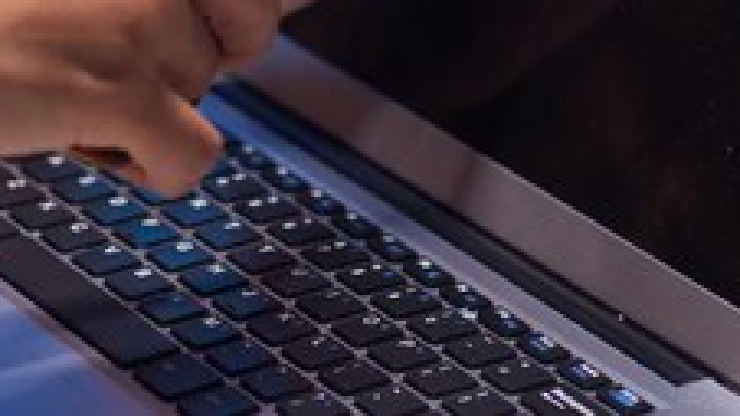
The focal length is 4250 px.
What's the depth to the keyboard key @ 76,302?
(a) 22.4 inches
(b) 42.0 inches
b
